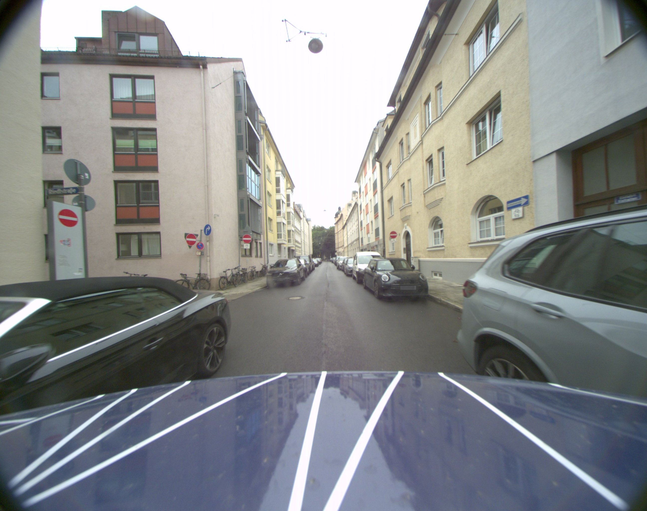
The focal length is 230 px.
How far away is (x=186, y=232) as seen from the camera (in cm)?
1160

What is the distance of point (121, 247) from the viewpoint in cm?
1196

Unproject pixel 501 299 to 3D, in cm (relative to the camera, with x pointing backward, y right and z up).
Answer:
(-201, 156, -36)

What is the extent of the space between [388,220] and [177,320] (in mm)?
20421

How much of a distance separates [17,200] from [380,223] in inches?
926

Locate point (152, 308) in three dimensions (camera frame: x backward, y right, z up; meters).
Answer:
(-2.43, -1.84, -0.54)

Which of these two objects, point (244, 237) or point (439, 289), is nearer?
point (439, 289)

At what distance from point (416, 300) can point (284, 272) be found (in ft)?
24.8

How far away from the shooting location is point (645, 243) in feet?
4.20

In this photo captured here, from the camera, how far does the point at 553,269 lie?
171 cm

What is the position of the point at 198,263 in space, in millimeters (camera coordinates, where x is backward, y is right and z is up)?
(-12185, -6777, -307)

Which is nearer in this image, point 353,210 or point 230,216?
point 230,216

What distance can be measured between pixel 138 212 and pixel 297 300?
9.59 metres

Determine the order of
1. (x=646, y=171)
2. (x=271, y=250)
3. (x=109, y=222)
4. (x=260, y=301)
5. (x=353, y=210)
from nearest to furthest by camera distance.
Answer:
(x=646, y=171)
(x=260, y=301)
(x=109, y=222)
(x=271, y=250)
(x=353, y=210)

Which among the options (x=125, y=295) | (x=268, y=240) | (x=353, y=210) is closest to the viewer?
(x=125, y=295)

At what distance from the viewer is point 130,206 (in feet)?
37.7

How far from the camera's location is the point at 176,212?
11589mm

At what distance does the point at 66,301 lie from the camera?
202cm

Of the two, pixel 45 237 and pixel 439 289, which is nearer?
pixel 45 237

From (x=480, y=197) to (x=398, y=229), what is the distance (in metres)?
9.81

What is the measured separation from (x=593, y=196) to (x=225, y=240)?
47.2 feet

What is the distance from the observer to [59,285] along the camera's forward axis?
490cm

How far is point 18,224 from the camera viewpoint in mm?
4418
